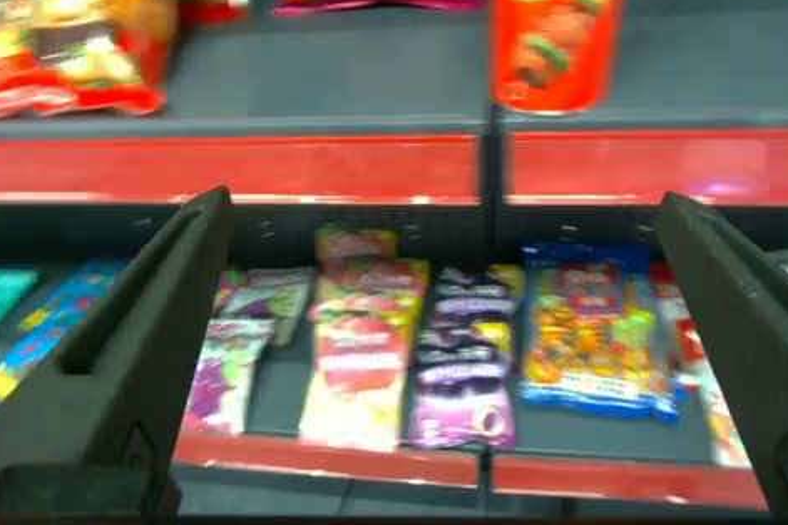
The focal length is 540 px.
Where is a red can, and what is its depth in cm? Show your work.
Pixel: (559, 24)
Endpoints: (494, 18), (619, 18)
Size in pixels = 619 - 494 = 125 px
Real size: about 6.3 cm
Distance from the camera = focal length * real size / size in pixels = 540 * 6.3 / 125 = 27.2 cm
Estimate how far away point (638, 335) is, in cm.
62.7
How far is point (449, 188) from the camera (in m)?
0.30
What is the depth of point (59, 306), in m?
0.77
